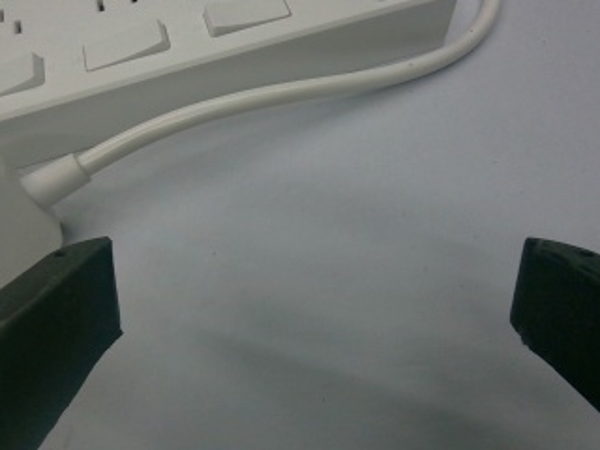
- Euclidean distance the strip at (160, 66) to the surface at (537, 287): 13 cm
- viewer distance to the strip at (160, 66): 13 cm
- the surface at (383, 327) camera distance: 12 cm
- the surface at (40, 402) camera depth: 6 cm
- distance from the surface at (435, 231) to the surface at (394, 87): 6 cm
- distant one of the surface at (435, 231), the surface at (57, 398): the surface at (435, 231)
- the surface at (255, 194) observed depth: 14 cm
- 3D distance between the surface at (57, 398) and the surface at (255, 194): 9 cm
